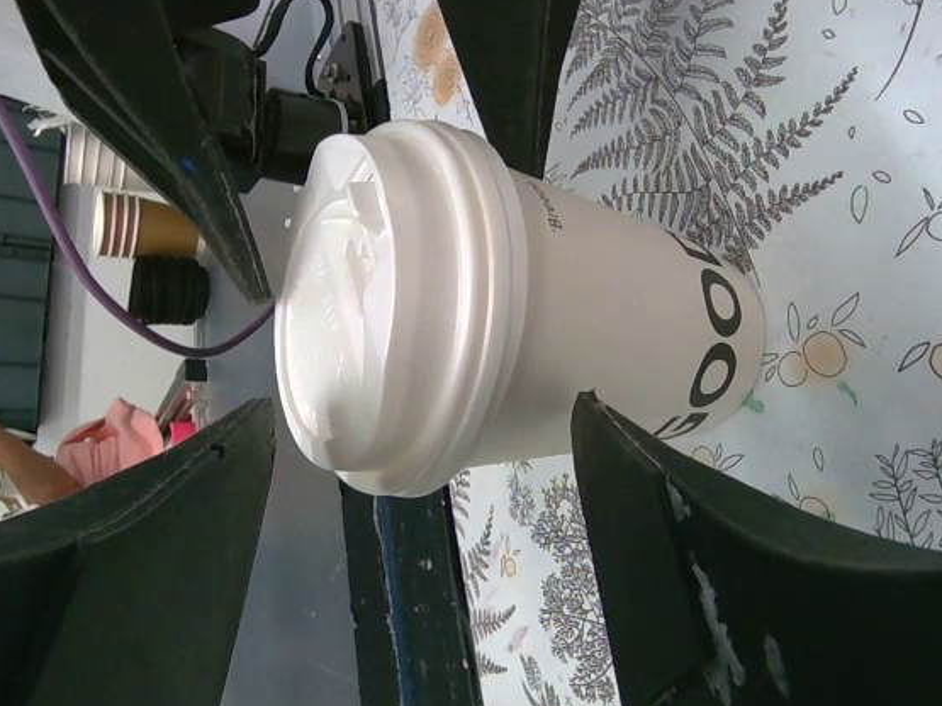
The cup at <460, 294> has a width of 79 mm.
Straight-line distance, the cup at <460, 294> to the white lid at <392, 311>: 14 mm.
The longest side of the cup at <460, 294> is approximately 117 mm.
